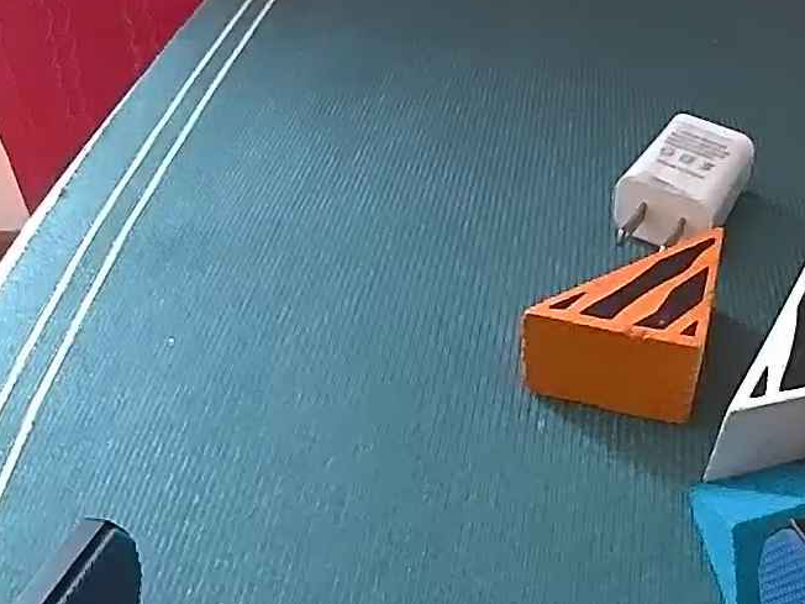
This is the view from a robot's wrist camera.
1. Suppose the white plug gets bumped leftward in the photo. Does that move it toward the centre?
Yes.
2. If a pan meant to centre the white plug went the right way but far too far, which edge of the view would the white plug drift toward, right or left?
Left.
